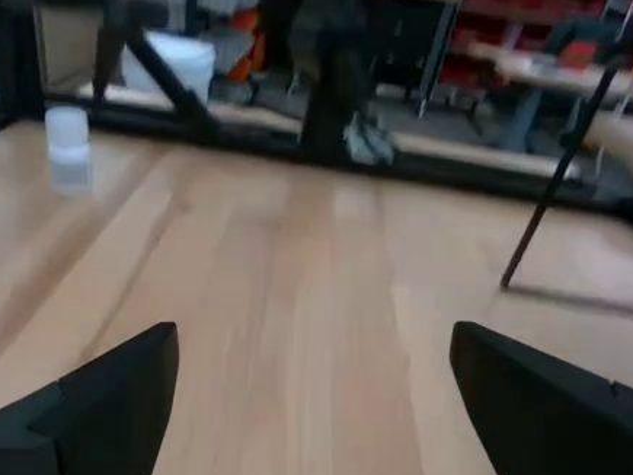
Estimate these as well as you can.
<question>Give your best guess for how wide the white bottle is.</question>
<answer>3.3 cm</answer>
<question>What's the z-distance of the white bottle from the camera?</question>
<answer>39.0 cm</answer>
<question>What's the end-to-end length of the white bottle?</question>
<answer>7.6 cm</answer>
